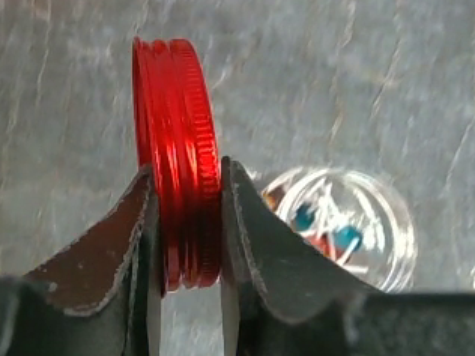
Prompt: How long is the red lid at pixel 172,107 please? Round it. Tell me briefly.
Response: The maximum extent of the red lid at pixel 172,107 is roughly 6 cm.

